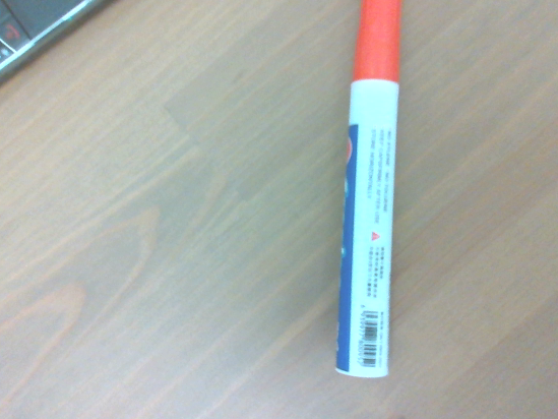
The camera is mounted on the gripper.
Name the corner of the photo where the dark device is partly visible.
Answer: The dark device is partly visible in the top-left corner.
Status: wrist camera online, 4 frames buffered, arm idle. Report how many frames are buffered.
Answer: There are 4 frames buffered.
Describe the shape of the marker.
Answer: The marker is a long, slim cylinder.
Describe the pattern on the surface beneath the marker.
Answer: The surface has a wood grain pattern.
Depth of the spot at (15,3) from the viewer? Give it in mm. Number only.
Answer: 208
